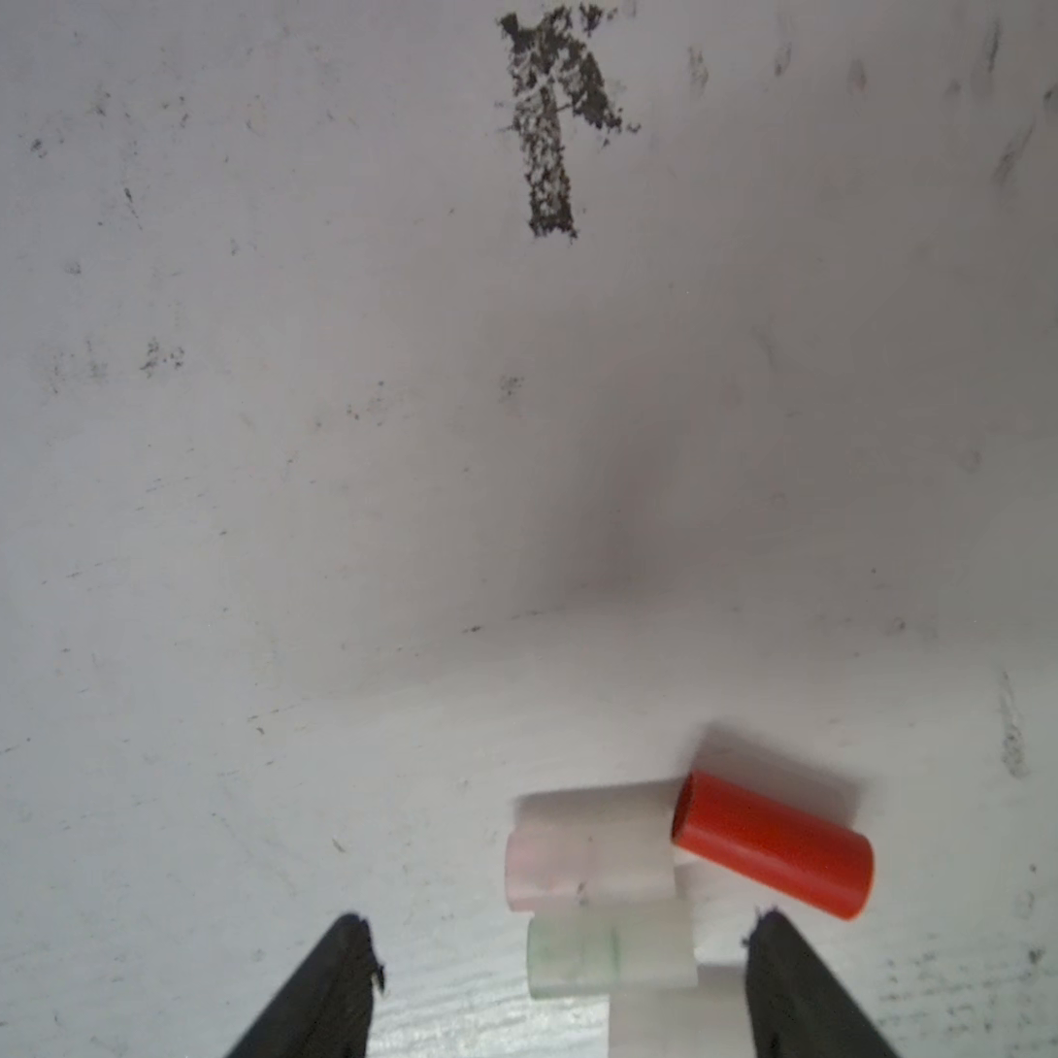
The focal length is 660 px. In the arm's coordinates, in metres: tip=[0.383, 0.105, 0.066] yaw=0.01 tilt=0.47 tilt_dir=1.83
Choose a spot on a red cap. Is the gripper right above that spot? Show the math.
Red cap: at (772, 846)
Where the gripper would land: (584, 810)
Error right in the picture ≈ 0.038 m
Error up in the picture ≈ -0.001 m
Picture right, in the arm's axes = (cos(yaw), sin(yaw)) = (cos(0.01), sin(0.01)) = (1.000, 0.010)
Picture up, in the arm's axes = (-sin(yaw), cos(yaw)) = (-0.010, 1.000)
Move = error right · picture right + error up · picture up = 0.038 · (1.000, 0.010) + (-0.001) · (-0.010, 1.000) = (0.038, -0.001) m
New position = tip + move = (0.383, 0.105) + (0.038, -0.001) = (0.421, 0.104) m
Distance to move = √(0.038² + (-0.001)²) = 0.038 m
Lined up (within 0.02 m)? 0.038 ≥ 0.02, so no
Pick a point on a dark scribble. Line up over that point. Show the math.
Dark scribble: at (546, 124)
Where the gripper would land: (584, 810)
Error right in the picture ≈ -0.009 m
Error up in the picture ≈ 0.142 m
Picture right, in the arm's axes = (cos(yaw), sin(yaw)) = (cos(0.01), sin(0.01)) = (1.000, 0.010)
Picture up, in the arm's axes = (-sin(yaw), cos(yaw)) = (-0.010, 1.000)
Move = error right · picture right + error up · picture up = -0.009 · (1.000, 0.010) + 0.142 · (-0.010, 1.000) = (-0.010, 0.142) m
New position = tip + move = (0.383, 0.105) + (-0.010, 0.142) = (0.373, 0.247) m
Distance to move = √((-0.010)² + 0.142²) = 0.142 m
Already lined up (within 0.02 m)? 0.142 ≥ 0.02, so no
